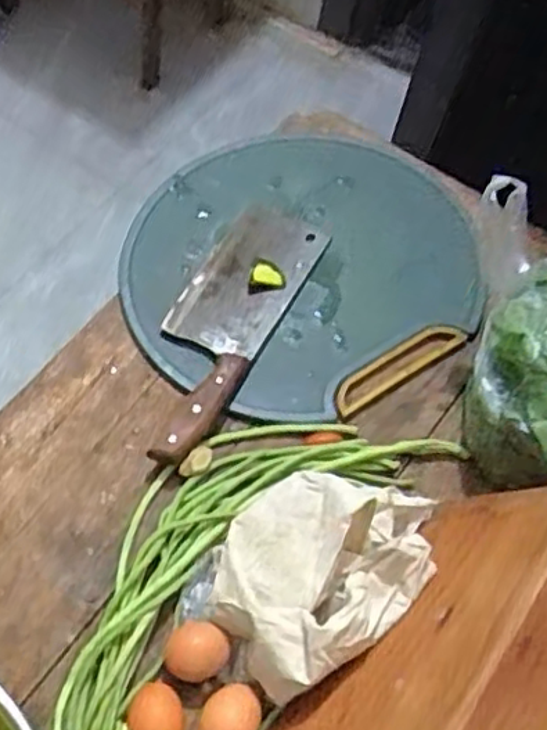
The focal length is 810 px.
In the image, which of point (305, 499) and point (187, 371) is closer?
point (305, 499)

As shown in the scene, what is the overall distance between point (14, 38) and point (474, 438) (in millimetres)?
1474

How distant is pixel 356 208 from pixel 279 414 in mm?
254

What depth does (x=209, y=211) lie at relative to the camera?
82.1 centimetres

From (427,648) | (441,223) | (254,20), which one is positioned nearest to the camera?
(427,648)

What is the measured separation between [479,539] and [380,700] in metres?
0.131

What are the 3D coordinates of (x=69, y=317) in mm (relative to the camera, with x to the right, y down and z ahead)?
(-359, -83, 1399)

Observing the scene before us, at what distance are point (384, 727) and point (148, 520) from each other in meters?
0.262

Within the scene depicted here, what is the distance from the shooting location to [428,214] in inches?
33.23

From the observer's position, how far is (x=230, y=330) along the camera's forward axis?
2.427ft

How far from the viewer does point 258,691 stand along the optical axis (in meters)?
0.579

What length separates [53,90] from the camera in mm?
1699

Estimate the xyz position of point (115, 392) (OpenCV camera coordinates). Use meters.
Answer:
(-0.142, 0.025, 0.712)

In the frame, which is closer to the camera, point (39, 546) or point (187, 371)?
point (39, 546)

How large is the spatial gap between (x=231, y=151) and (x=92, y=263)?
643 millimetres

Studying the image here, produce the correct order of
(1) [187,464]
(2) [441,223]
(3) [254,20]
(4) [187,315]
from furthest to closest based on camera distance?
(3) [254,20] > (2) [441,223] > (4) [187,315] > (1) [187,464]

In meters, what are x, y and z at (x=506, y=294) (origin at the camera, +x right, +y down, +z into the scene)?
(0.190, -0.057, 0.698)

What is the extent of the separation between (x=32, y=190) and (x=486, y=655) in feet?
4.537

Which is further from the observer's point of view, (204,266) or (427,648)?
(204,266)

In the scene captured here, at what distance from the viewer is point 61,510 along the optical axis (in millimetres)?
653

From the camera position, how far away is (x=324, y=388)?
0.721 metres

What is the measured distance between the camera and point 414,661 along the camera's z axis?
517 mm

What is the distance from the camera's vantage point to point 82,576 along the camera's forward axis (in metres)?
0.627
